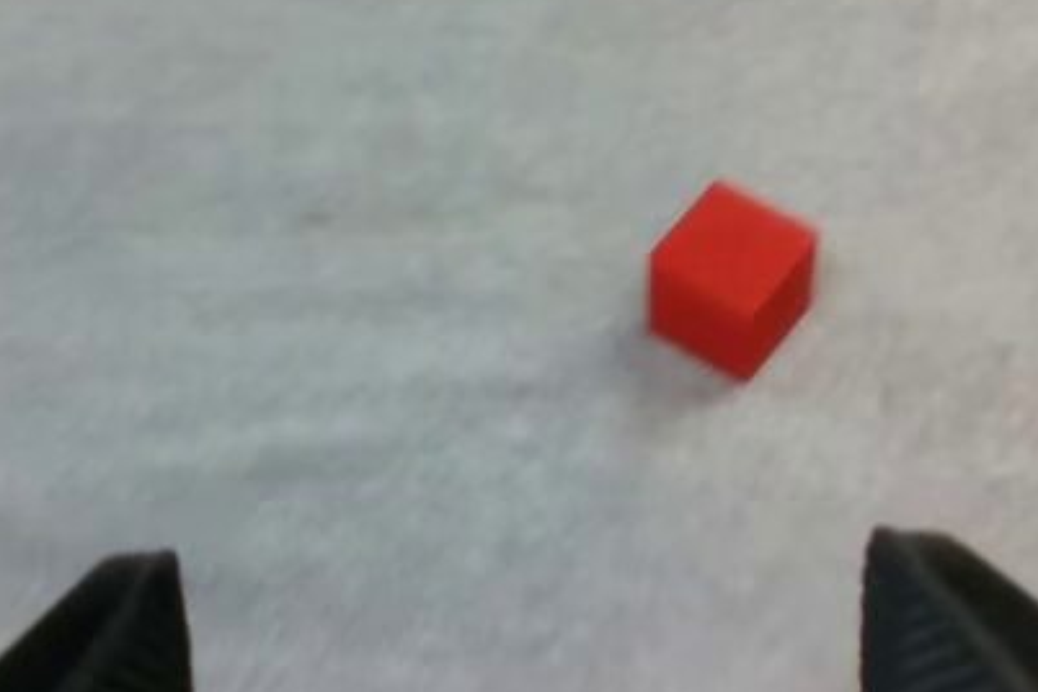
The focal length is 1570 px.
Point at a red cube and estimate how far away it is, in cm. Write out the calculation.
Pixel: (729, 282)
Edges: (689, 352), (769, 208)
Size in pixels = sqrt((769 - 689)^2 + (352 - 208)^2) = 165 px
Physical size: about 5.3 cm
Distance from the camera = focal length * physical size / size in pixels = 1570 * 5.3 / 165 = 50.4 cm
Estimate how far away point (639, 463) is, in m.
0.497
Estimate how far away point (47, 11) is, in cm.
65.1
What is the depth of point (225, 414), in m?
0.523
